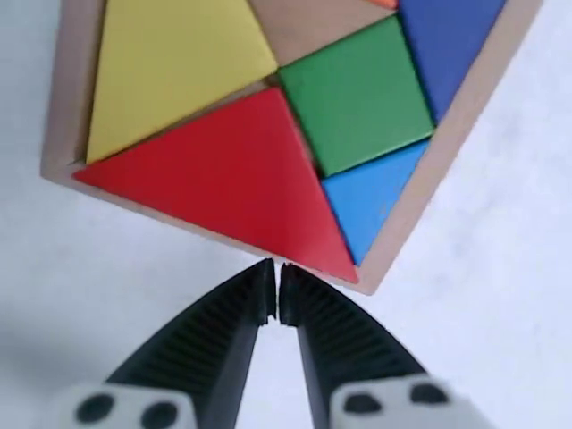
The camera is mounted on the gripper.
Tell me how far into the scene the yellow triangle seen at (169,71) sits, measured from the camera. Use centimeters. 11.9 centimeters
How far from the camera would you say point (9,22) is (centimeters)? 12.3 centimeters
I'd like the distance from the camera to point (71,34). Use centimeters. 11.7 centimeters
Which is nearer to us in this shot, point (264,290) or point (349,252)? point (264,290)
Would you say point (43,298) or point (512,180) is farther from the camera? point (43,298)
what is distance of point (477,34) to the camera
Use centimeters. 11.2 centimeters
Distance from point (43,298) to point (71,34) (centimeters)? 10.4 centimeters
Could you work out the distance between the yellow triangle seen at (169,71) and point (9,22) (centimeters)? 5.4 centimeters
